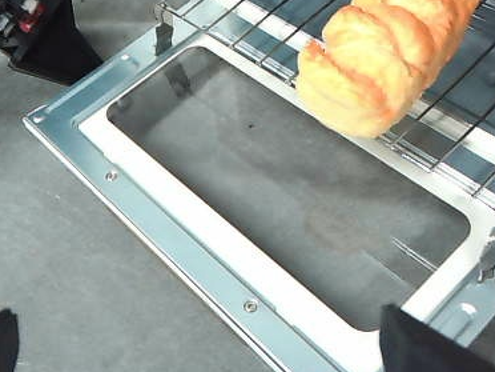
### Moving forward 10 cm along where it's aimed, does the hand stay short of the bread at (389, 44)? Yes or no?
Yes.

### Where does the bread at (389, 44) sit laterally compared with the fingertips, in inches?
3.5 in to the right, roughly.

